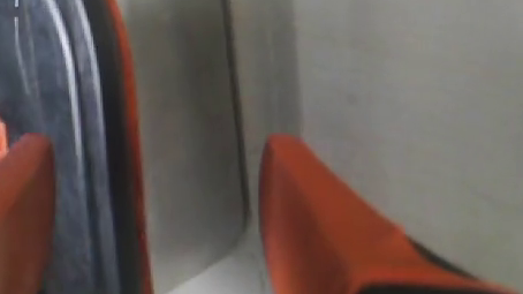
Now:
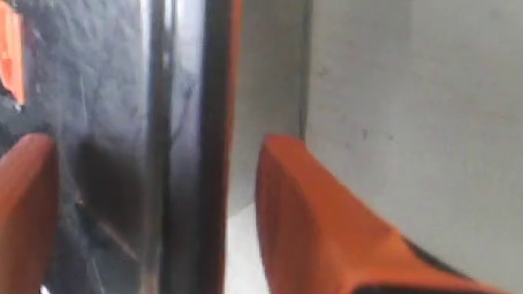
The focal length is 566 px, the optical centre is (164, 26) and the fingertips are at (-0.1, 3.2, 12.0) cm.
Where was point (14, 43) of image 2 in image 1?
[3, 145]
